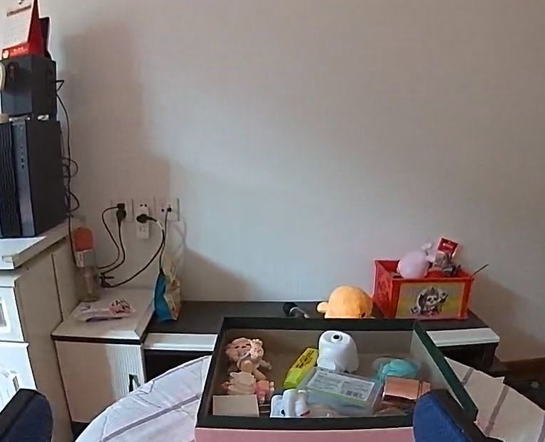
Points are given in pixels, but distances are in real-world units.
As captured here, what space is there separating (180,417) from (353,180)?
126.9 cm

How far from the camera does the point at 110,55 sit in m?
1.456

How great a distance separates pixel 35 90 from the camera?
1.220m

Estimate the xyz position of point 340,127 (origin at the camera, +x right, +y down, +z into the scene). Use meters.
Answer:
(0.250, -0.342, 1.558)

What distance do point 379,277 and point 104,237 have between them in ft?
3.396

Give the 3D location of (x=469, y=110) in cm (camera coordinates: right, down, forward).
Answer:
(78.2, -44.9, 157.5)

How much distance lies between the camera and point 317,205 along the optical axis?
159.6 cm

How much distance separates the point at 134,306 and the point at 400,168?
1.083 meters

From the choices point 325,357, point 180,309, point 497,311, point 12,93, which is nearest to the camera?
point 325,357

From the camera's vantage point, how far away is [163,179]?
60.79 inches

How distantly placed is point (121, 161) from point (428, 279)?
1.174 meters

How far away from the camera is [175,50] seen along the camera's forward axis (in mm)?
1473

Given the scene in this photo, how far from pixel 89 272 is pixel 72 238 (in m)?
0.140

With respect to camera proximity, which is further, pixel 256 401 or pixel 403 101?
pixel 403 101

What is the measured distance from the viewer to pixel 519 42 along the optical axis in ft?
5.057

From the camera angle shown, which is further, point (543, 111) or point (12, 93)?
point (543, 111)

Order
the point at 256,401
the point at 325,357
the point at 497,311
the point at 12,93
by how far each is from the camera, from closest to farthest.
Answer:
1. the point at 256,401
2. the point at 325,357
3. the point at 12,93
4. the point at 497,311

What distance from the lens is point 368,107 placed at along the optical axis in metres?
1.552

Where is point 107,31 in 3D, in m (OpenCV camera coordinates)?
(-0.591, -0.722, 1.441)

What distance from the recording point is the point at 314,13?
4.877ft

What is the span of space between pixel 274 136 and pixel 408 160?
0.509 metres

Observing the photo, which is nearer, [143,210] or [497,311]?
[143,210]

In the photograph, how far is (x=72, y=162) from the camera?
1508 millimetres
